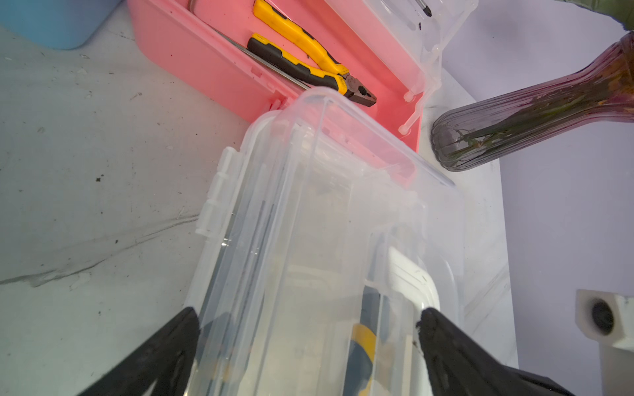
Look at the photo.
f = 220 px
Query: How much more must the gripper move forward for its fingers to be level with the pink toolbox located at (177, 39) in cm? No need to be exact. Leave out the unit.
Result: 11
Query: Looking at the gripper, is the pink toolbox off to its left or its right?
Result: left
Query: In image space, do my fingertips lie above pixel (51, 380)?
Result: yes
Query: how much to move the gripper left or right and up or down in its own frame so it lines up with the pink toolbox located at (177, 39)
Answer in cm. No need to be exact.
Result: left by 9; up by 11
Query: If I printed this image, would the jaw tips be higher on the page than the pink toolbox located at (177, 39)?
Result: no
